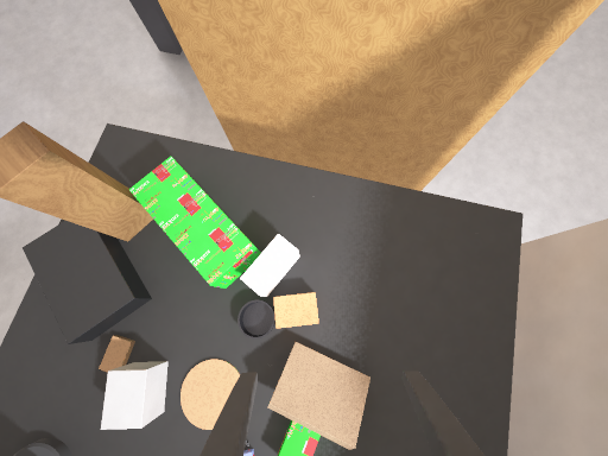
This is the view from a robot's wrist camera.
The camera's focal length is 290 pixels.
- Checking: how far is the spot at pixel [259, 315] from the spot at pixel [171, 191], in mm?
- 237 millimeters
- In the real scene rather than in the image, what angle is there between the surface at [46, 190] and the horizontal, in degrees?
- 90 deg
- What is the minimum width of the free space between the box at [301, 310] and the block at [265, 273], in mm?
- 12 millimeters
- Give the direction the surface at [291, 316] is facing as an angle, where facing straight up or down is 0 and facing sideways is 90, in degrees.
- 0 deg
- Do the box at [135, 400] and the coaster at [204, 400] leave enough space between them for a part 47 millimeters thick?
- no
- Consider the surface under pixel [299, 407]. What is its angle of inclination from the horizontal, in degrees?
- 28 deg
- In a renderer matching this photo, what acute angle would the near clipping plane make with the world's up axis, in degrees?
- 75 deg
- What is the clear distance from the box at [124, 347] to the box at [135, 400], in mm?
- 11 millimeters
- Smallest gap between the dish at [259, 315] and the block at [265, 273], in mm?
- 7 millimeters
